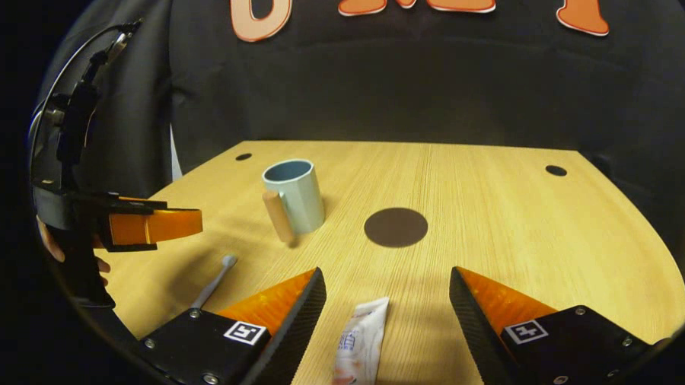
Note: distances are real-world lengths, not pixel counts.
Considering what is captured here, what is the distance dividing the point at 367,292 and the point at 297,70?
2.025 ft

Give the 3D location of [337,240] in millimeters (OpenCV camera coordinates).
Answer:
(-8, 73, 318)

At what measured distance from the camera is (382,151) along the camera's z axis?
21.58 inches

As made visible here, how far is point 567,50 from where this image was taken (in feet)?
0.810

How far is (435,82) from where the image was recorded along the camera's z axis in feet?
1.496

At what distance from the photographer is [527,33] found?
27.5 cm

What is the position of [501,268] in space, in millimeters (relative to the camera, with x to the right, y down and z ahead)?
(173, 105, 218)

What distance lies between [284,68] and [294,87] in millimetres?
71

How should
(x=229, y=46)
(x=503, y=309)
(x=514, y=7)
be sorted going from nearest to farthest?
(x=503, y=309)
(x=514, y=7)
(x=229, y=46)

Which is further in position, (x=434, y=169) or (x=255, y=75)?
(x=255, y=75)

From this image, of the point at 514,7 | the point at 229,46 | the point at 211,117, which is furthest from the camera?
the point at 211,117

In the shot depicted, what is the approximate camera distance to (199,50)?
658mm

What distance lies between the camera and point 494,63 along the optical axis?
0.362 meters

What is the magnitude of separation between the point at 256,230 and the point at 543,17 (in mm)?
716

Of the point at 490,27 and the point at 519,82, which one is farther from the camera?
the point at 519,82

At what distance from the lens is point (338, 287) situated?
0.251m

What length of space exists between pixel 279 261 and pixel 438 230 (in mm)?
213

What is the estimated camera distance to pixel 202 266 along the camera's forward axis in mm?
300

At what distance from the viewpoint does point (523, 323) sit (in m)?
0.062

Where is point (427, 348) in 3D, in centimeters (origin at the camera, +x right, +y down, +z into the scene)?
(6.6, 16.2, 16.6)

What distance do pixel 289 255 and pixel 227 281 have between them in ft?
0.321

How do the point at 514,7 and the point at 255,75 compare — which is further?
the point at 255,75

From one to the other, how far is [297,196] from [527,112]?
51.6 cm
